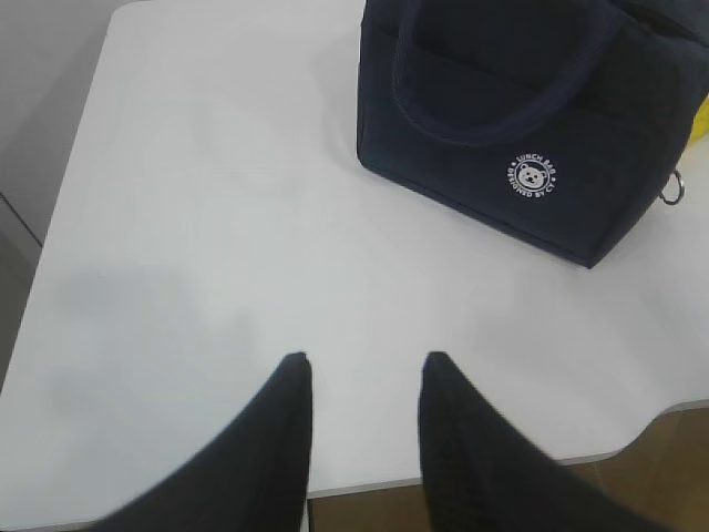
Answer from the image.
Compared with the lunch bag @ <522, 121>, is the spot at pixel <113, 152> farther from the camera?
yes

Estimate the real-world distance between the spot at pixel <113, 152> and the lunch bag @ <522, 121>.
Approximately 357mm.

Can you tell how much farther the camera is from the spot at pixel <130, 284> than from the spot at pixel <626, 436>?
By about 69mm.

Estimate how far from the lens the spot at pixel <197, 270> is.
Depth: 413mm.

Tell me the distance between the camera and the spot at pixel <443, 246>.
Maybe 431mm.

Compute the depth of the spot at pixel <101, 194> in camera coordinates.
Roughly 463mm.

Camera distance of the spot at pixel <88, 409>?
Around 344mm.

